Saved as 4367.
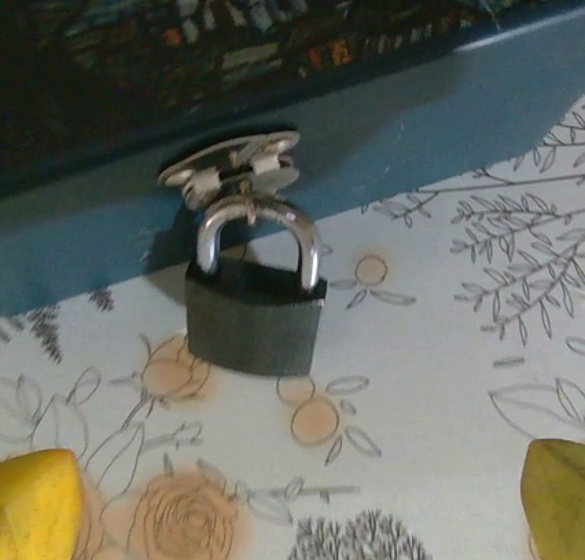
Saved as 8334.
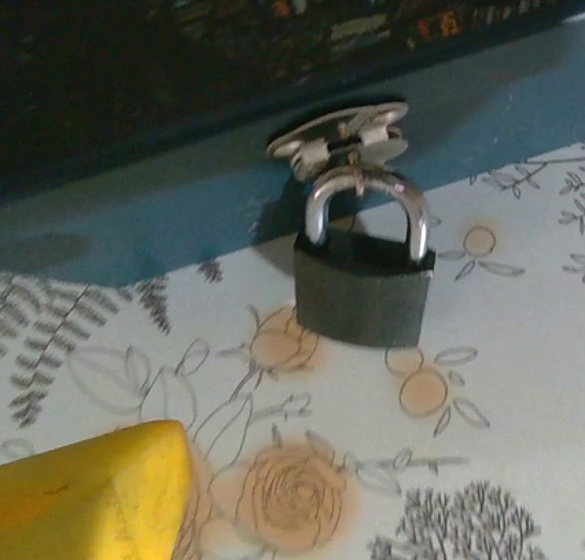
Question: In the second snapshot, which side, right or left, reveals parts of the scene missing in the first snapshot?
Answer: left

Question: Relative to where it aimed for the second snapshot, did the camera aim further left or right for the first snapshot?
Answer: right

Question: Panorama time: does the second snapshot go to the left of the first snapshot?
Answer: yes

